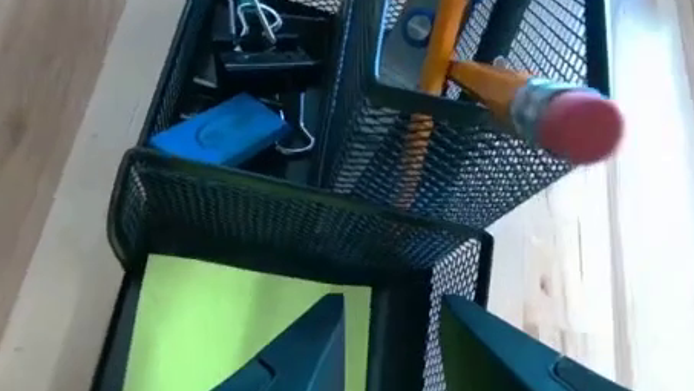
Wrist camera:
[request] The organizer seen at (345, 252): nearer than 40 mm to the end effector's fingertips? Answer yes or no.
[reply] no
